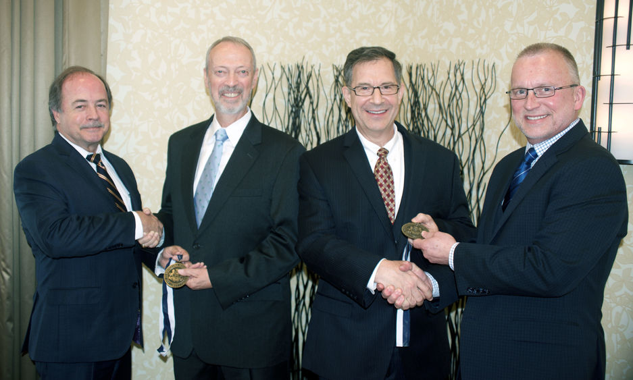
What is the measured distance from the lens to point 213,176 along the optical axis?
2.38 metres

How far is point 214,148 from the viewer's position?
244 centimetres

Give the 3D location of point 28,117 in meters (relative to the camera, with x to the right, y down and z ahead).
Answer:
(-1.71, -0.43, 2.91)

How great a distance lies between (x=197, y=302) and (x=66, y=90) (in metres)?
1.22

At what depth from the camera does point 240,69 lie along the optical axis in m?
2.52

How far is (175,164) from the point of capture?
2523 mm

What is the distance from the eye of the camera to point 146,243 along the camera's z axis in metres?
2.37

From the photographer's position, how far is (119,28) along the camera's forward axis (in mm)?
3141

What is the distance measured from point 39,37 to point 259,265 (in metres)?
1.97

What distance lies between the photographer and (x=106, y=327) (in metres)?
2.28

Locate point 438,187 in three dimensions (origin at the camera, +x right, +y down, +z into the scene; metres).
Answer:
(0.57, -0.01, 2.29)

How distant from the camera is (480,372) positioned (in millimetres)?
1860

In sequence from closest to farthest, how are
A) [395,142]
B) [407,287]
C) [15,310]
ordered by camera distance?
1. [407,287]
2. [395,142]
3. [15,310]

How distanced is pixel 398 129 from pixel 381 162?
0.25 m

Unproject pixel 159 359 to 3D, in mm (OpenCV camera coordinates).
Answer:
(-1087, 1171, 3379)

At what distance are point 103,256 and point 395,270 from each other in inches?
54.0

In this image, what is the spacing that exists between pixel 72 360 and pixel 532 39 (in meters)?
3.06

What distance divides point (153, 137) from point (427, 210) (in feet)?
6.43

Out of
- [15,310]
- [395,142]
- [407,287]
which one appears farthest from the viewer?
[15,310]

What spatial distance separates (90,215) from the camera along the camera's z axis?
2256 mm

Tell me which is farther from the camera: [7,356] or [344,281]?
[7,356]

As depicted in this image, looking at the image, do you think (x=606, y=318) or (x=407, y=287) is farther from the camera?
(x=606, y=318)

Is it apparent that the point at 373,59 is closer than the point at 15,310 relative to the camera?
Yes
